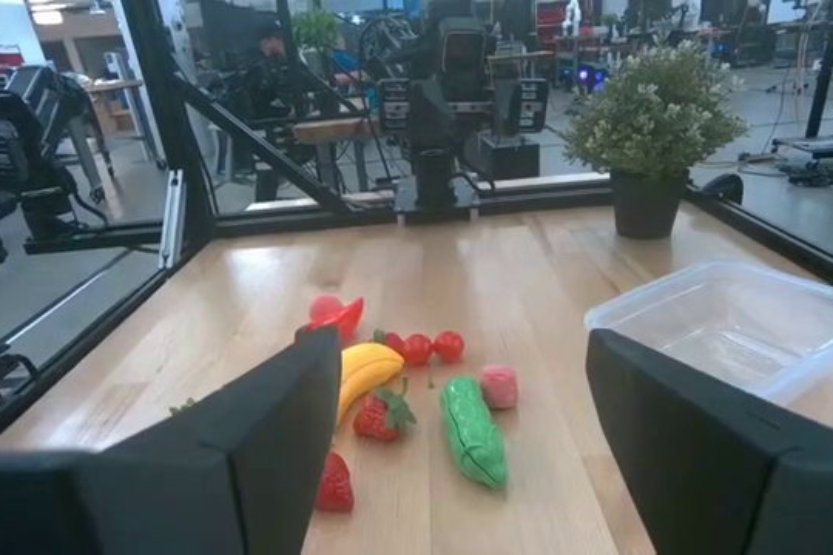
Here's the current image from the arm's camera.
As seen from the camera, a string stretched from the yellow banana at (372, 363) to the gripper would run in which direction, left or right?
Right.
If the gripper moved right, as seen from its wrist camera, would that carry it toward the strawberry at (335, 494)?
No.
